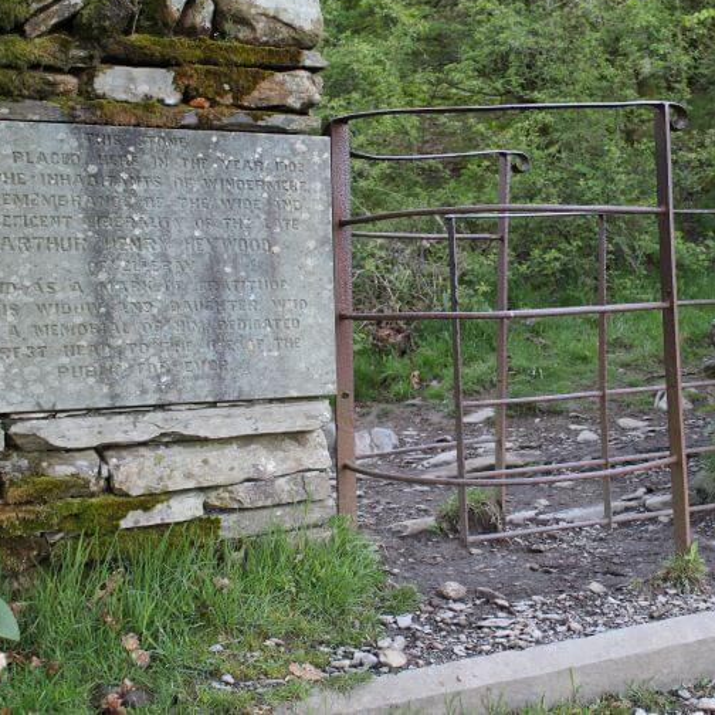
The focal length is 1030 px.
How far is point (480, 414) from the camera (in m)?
7.551
